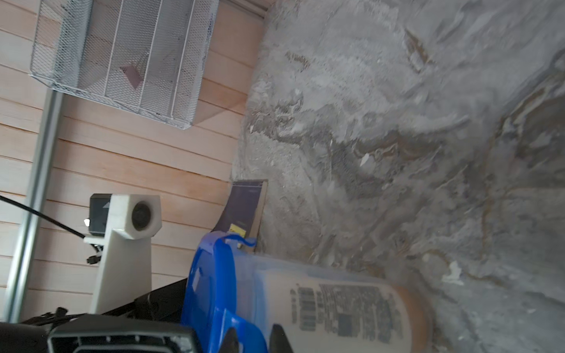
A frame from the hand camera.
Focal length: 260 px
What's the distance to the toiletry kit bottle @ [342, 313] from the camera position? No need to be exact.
around 14 centimeters
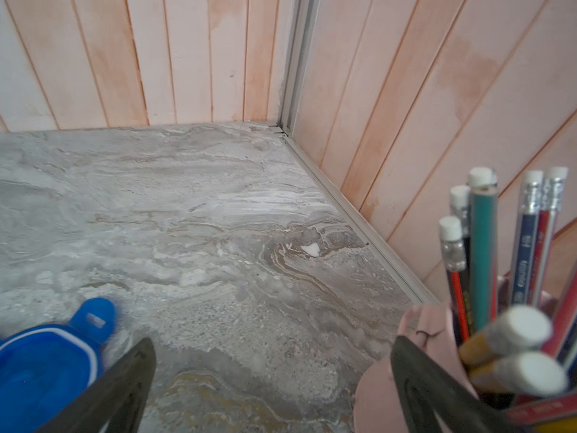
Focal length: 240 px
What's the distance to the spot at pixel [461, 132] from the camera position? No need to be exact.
around 26 centimeters
